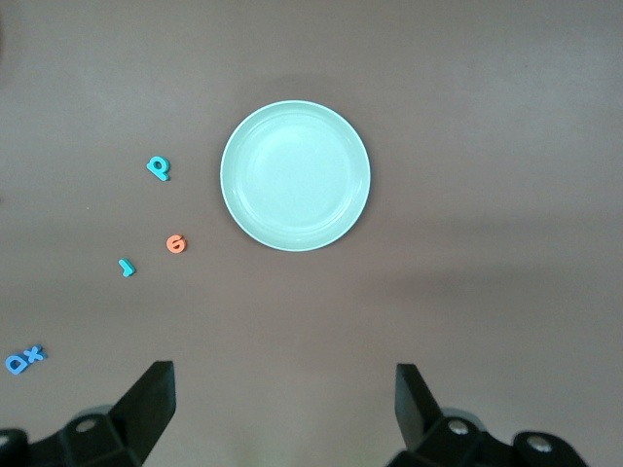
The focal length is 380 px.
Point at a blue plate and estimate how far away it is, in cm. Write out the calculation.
Location: (295, 164)
Opposite edges: (294, 100), (294, 250)
Size in pixels = 250 - 100 = 150 px
Physical size ≈ 19.8 cm
Distance from the camera = focal length · physical size / size in pixels = 380 · 19.8 / 150 = 50.2 cm
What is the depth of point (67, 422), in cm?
62.0
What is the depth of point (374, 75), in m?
0.49
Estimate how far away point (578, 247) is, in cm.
53.9
